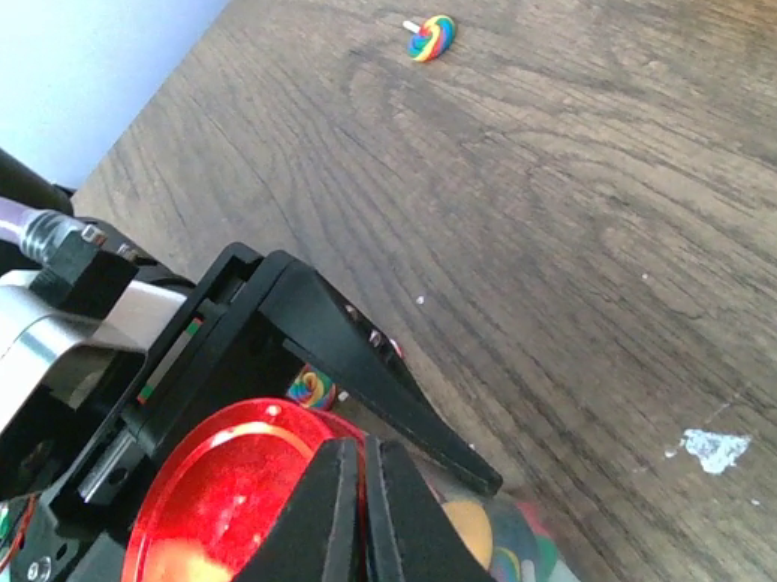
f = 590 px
I need to point straight at the rainbow swirl candy located at (x=434, y=38). How much left/right, how much up/down? A rough figure will do.
4 cm to the right, 5 cm up

Could you tell me how far to the left or right the red lid located at (x=222, y=488) is from the fingers? A rough figure will do.
3 cm to the left

up or down, tool frame, gripper line to the red lid located at (x=222, y=488), how far
A rough figure will do.
2 cm down

